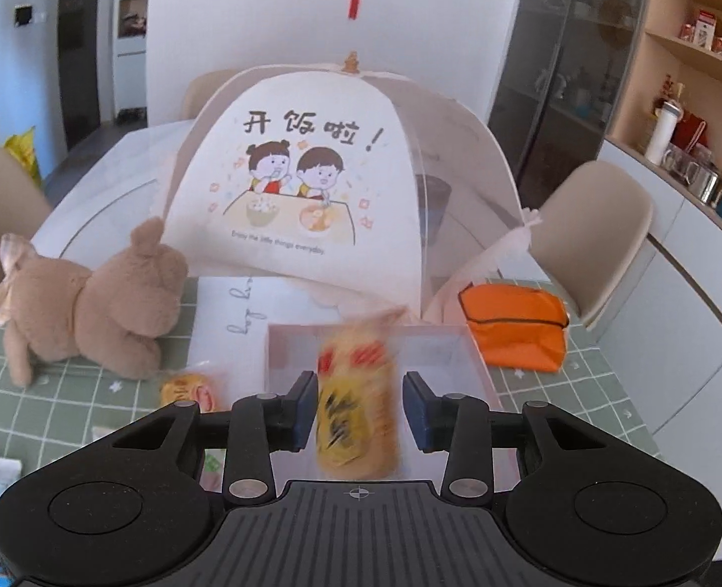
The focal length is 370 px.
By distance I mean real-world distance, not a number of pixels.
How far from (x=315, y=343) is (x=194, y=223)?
236mm

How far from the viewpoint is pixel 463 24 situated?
4.823 feet

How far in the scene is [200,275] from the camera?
1.423 ft

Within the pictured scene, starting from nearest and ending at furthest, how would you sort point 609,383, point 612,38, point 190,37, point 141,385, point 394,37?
point 141,385
point 609,383
point 612,38
point 190,37
point 394,37

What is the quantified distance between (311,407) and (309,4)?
183.6 centimetres

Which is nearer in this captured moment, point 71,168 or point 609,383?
point 609,383

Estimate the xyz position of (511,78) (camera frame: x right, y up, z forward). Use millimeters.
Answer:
(774, 1097, 1573)

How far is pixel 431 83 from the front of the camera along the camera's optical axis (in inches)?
65.96

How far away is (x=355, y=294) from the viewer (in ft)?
1.450

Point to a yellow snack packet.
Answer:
[356, 404]

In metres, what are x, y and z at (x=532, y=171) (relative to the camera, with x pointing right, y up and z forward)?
(0.800, 0.565, 1.546)

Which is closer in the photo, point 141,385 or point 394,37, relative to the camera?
point 141,385

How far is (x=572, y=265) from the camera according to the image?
3.581ft

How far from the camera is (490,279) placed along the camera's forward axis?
0.551m

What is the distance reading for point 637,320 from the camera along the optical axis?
0.979 m

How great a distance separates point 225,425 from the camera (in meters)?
0.089

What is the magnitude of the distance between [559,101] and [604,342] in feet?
3.471

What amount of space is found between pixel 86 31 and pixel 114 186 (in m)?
3.282
